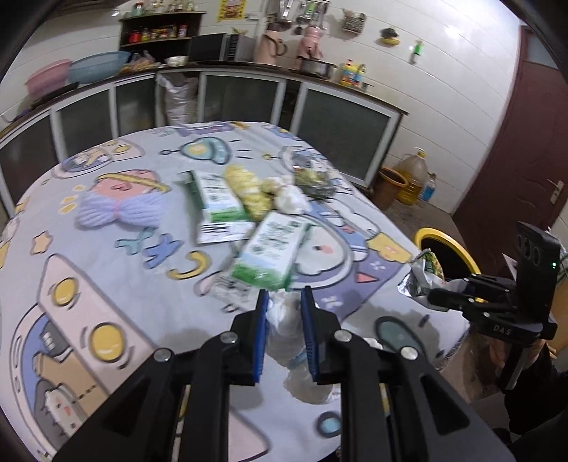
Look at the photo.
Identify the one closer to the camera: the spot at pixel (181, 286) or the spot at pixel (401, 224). The spot at pixel (181, 286).
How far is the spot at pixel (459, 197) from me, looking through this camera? 1725 millimetres.
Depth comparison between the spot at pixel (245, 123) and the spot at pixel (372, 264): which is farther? The spot at pixel (245, 123).
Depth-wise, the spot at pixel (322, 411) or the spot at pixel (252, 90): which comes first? The spot at pixel (322, 411).
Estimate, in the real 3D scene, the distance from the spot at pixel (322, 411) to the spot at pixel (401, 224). 1573 millimetres.
